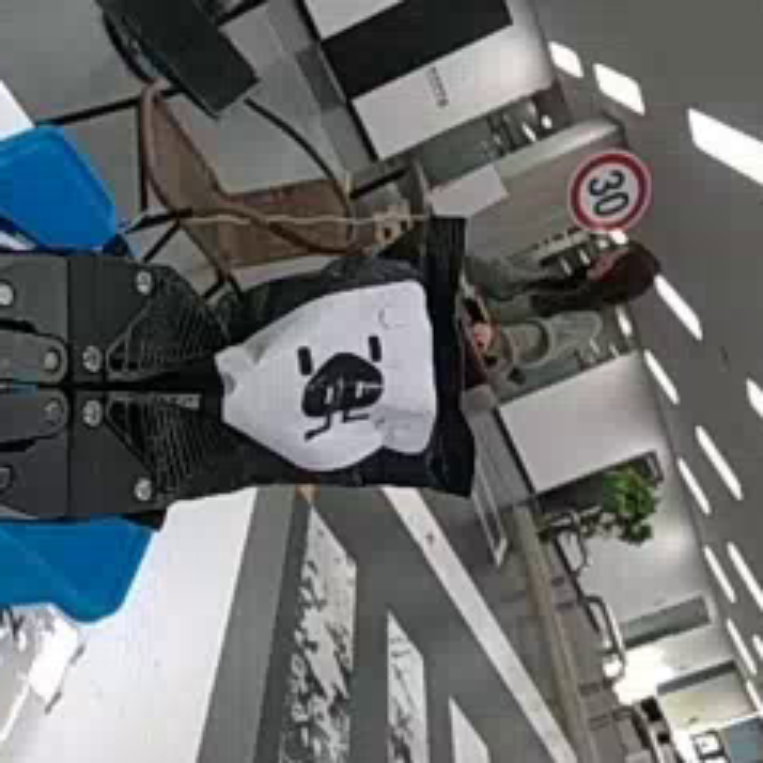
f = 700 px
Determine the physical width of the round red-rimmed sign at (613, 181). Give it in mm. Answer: Roughly 450 mm.
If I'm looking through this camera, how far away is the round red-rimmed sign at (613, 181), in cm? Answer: Roughly 380.9 cm.
